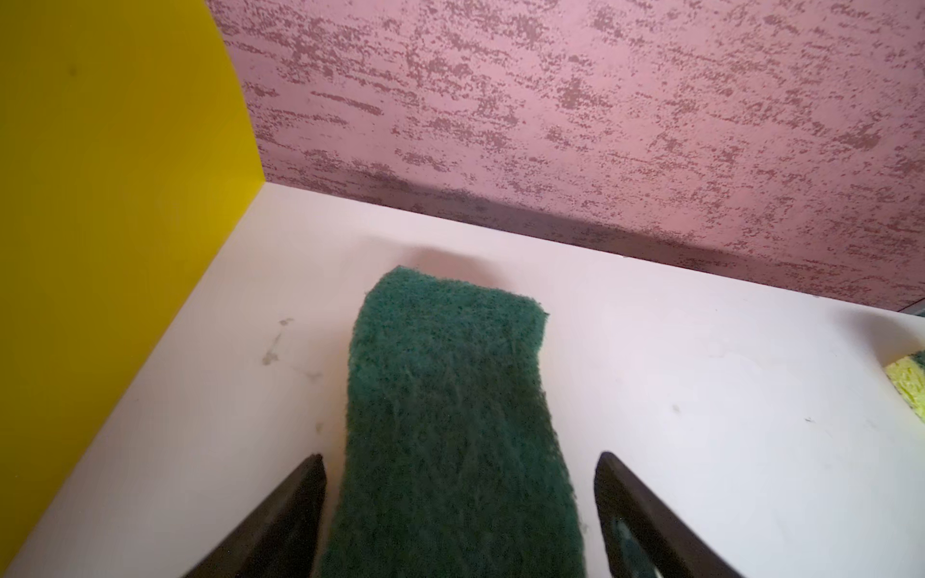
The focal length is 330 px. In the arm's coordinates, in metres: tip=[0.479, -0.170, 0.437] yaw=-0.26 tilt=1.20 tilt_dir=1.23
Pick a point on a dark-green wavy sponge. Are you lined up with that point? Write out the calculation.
Dark-green wavy sponge: pixel (451, 400)
Spot straight below the gripper: (456, 475)
Gap right in the image: about -0.004 m
Gap up in the image: about 0.018 m
Image right, in the arm's axes = (cos(yaw), sin(yaw)) = (cos(-0.26), sin(-0.26)) = (0.966, -0.257)
Image up, in the arm's axes = (-sin(yaw), cos(yaw)) = (0.257, 0.966)
Move = gap right * image right + gap up * image up = -0.004 * (0.966, -0.257) + 0.018 * (0.257, 0.966) = (0.001, 0.018) m
Goal = tip + move = (0.479, -0.170) + (0.001, 0.018) = (0.480, -0.152) m
Length of the move = sqrt(0.001^2 + 0.018^2) = 0.018 m
Lined up (within 0.02 m)? 0.018 < 0.02, so yes
